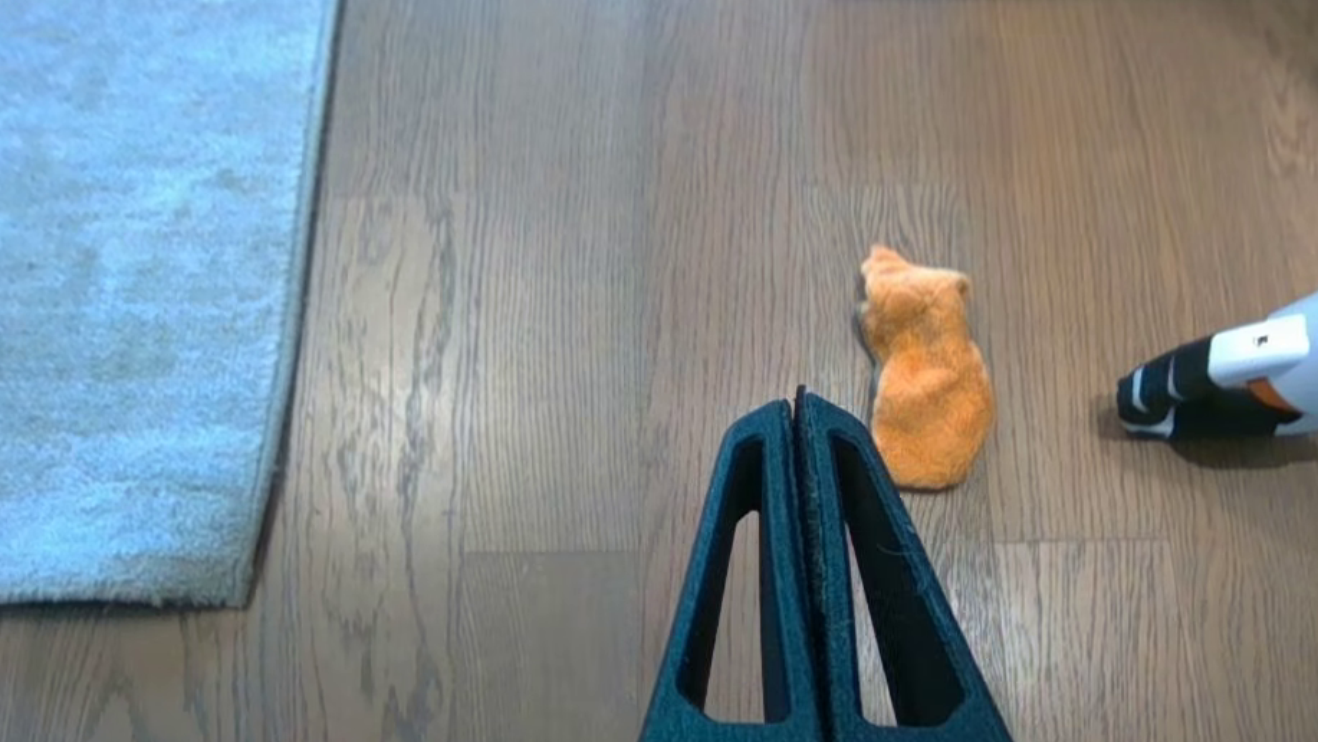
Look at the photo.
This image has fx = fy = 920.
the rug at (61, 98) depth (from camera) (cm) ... 78
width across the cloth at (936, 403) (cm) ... 7
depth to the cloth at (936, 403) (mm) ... 655
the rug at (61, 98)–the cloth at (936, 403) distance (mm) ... 775
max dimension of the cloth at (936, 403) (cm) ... 16
